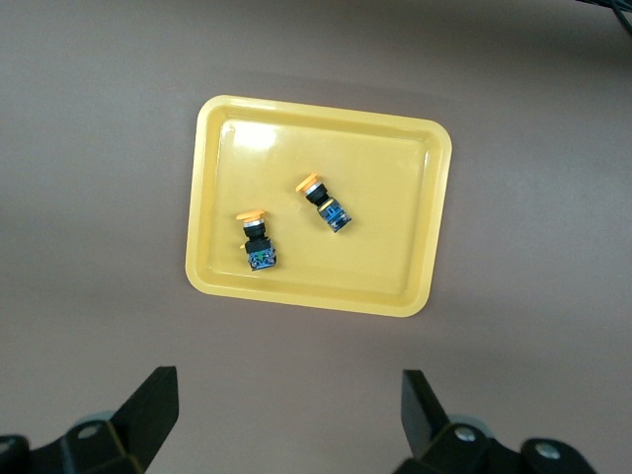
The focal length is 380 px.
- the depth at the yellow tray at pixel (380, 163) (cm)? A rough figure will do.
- roughly 53 cm
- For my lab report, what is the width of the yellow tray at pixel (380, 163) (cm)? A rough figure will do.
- roughly 34 cm
